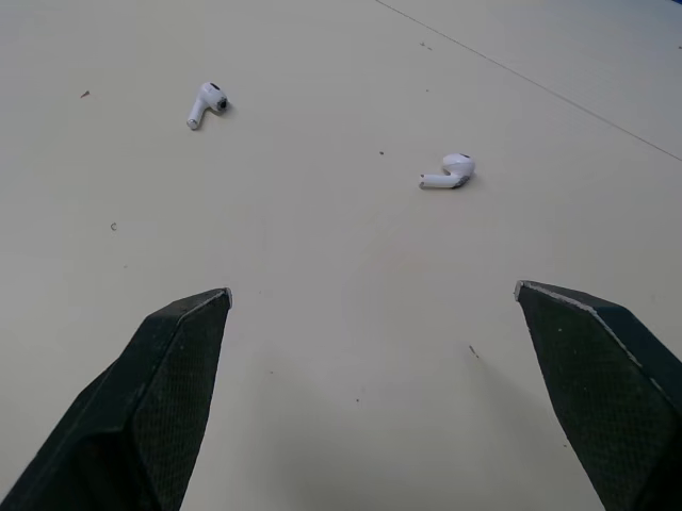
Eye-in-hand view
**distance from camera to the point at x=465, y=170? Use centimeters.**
21 centimeters from the camera.

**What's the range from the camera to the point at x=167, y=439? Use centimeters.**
Depth: 7 centimeters.

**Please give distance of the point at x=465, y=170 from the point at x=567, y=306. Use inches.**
Roughly 5 inches in a straight line.

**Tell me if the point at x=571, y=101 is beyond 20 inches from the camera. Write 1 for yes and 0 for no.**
0

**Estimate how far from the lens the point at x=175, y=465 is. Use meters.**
The camera is 0.07 meters from the point at x=175, y=465.

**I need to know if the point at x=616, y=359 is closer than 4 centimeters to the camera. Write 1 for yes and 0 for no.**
0

